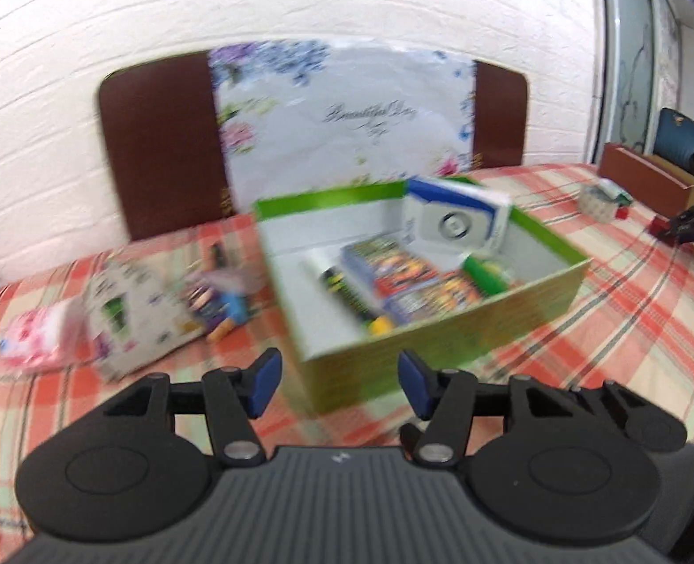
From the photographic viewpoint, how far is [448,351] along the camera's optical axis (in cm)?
22.1

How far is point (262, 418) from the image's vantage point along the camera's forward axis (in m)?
0.204

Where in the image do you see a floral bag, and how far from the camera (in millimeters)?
[347,121], 471 millimeters

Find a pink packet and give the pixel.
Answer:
(33,343)

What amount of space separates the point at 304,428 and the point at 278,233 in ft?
0.699

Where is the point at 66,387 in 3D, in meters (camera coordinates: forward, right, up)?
(0.201, -0.247, -0.095)

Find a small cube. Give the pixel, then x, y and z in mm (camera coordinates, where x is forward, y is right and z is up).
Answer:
(598, 201), at (467, 470, 148)

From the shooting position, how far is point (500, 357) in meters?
0.250

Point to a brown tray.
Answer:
[647,179]

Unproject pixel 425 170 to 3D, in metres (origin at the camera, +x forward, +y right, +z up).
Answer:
(0.589, 0.150, 0.210)

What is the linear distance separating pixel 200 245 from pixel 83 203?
0.212 meters

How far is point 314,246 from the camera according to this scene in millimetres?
375

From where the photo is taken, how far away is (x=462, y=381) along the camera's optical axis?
3.69 inches

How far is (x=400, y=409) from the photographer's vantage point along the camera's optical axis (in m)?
0.215

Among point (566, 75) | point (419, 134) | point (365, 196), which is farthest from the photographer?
point (566, 75)

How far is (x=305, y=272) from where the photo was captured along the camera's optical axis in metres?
0.339

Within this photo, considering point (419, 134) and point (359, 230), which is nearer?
point (359, 230)

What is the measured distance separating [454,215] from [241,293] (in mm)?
234

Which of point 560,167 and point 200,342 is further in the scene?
point 560,167

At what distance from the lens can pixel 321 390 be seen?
0.628 feet

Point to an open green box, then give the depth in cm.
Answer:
[457, 320], 20.0 cm

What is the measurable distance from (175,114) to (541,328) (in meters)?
0.497

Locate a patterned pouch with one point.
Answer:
(126, 311)
